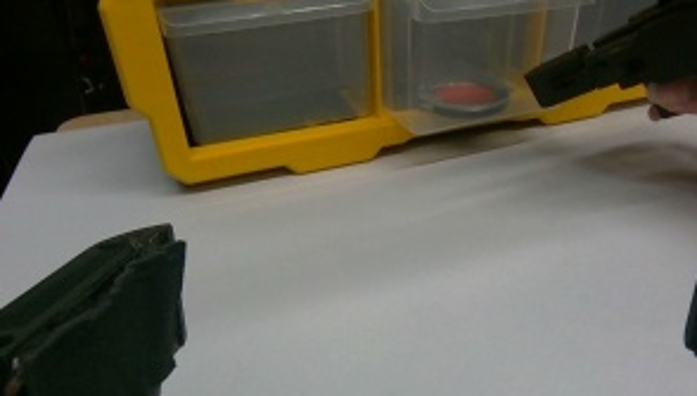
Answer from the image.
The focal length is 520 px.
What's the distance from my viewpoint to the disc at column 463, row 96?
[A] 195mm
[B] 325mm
[B]
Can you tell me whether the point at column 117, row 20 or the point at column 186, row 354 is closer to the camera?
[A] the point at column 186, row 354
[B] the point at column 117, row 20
[A]
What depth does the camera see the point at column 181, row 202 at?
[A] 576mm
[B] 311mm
[B]
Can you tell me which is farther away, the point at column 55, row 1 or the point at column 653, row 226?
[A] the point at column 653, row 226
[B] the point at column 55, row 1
[B]
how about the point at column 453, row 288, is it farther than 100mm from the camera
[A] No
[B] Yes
[B]
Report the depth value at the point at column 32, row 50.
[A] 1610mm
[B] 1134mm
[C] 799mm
[B]
